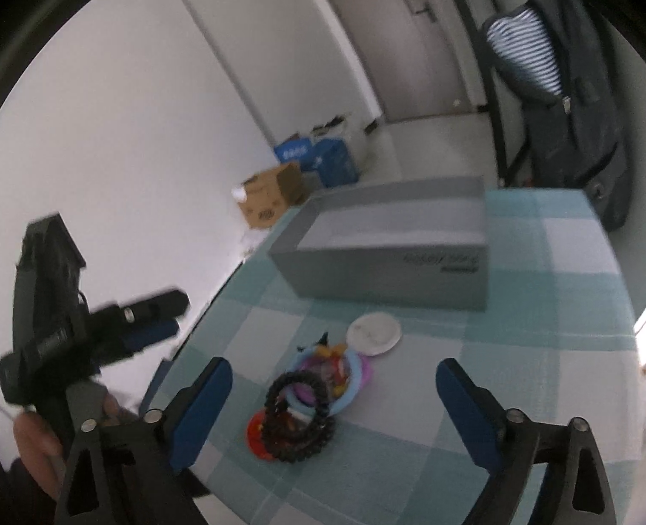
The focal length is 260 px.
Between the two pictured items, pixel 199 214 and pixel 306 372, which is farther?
pixel 199 214

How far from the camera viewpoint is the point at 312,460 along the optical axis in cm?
13.6

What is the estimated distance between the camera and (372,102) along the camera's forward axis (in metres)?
2.130

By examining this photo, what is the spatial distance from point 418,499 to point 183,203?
113.9 centimetres

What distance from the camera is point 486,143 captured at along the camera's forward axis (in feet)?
4.086

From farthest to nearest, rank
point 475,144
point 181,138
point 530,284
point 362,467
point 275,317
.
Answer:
point 475,144 → point 181,138 → point 275,317 → point 530,284 → point 362,467

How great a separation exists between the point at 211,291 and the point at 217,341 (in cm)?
89.7

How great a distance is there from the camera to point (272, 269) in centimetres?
33.0

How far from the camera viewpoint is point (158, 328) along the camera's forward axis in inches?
8.16

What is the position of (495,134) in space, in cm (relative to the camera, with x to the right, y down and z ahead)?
(60.2, -47.6, 70.3)

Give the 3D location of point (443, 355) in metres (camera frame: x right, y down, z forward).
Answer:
(0.081, 0.062, 0.156)

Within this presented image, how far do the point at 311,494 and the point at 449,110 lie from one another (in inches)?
100.84

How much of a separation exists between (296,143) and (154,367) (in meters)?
1.211

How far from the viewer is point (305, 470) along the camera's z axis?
0.131 m

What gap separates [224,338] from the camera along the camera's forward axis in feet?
0.885

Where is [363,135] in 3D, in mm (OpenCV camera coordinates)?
(237, -786, 1474)

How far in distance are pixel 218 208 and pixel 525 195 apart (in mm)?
1118

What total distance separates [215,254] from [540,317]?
1.148 metres

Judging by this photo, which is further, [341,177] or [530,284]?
[341,177]

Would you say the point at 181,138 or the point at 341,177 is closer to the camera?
the point at 181,138

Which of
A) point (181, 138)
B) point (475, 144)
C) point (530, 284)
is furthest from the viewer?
point (475, 144)

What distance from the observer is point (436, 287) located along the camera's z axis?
17.0 cm

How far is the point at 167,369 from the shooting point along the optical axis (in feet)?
2.534
